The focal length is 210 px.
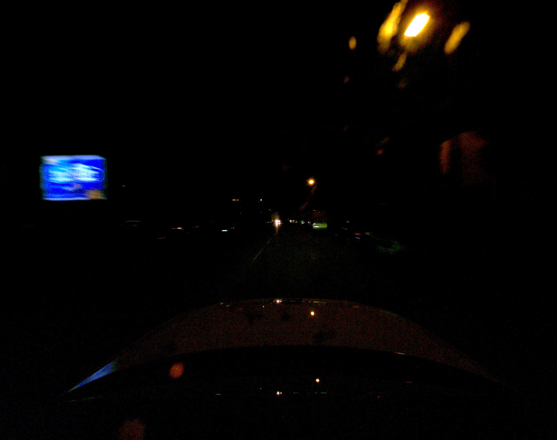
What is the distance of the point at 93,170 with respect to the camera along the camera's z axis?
12132mm

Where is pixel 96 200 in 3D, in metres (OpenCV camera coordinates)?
(-10.68, -1.01, 11.99)

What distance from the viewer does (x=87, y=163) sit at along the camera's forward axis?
39.7 ft

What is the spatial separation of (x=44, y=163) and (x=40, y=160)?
1.18m

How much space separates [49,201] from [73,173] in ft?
6.73

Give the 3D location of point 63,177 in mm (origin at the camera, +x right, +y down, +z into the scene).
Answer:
(-12806, -2381, 12178)

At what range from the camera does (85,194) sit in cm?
1215

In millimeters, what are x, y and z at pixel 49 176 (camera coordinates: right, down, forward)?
(-13569, -2443, 12149)

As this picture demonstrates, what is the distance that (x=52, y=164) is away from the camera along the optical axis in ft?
40.1

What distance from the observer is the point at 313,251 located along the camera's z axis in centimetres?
940

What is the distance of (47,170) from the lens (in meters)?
12.2

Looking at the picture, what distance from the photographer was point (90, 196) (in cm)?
1213

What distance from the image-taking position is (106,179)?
12079 millimetres

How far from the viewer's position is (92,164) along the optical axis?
12.1 m
